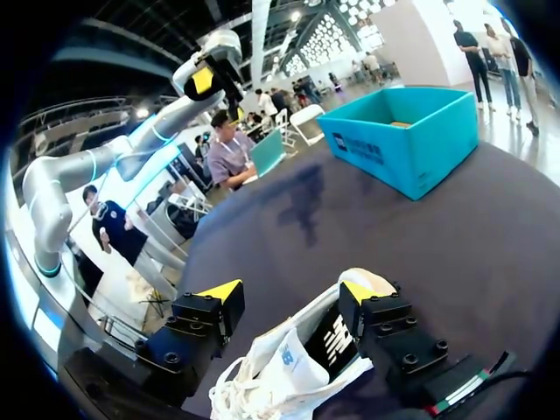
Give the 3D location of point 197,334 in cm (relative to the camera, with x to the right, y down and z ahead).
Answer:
(-3.9, 5.0, 5.7)

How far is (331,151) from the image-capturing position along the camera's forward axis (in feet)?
1.896

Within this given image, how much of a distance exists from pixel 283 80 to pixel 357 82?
268.8 centimetres

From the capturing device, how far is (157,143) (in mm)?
443

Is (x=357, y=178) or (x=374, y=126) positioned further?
(x=357, y=178)

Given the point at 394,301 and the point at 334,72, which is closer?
the point at 394,301

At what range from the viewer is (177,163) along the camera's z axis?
3.748 metres

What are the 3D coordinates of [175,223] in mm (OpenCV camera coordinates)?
(-2165, 156, 2929)

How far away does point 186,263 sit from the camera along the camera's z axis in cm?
56.9

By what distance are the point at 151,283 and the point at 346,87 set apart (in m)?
7.349

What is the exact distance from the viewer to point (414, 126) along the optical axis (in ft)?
0.660

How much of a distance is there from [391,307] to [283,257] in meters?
0.299

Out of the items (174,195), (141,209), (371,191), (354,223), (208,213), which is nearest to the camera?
(354,223)

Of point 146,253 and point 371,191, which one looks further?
point 146,253

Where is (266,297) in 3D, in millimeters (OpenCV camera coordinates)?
(-46, 145, 303)

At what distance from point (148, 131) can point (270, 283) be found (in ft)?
1.878

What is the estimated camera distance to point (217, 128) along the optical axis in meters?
1.335

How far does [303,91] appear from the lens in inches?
212.85

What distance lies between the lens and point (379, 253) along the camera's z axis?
0.837 ft

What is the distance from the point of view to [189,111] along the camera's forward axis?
416 millimetres

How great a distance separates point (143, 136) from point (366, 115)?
0.743 meters

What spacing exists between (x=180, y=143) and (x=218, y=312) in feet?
17.855

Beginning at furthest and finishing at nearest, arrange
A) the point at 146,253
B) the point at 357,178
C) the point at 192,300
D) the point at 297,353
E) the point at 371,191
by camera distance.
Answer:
1. the point at 146,253
2. the point at 357,178
3. the point at 371,191
4. the point at 297,353
5. the point at 192,300
